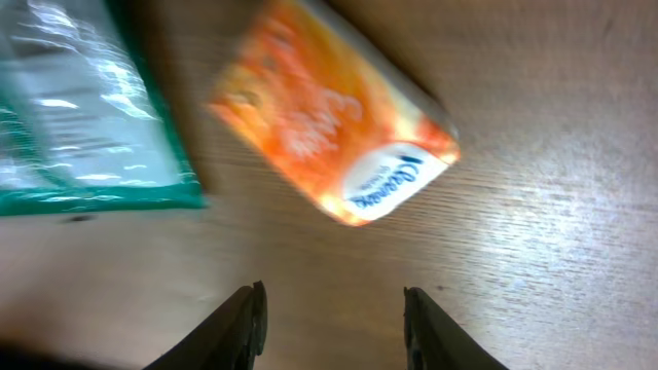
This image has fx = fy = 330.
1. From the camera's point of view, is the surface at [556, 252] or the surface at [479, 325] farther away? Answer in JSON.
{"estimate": "surface at [479, 325]"}
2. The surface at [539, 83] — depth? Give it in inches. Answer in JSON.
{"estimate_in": 4.5}
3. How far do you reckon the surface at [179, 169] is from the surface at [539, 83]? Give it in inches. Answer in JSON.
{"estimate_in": 6.0}
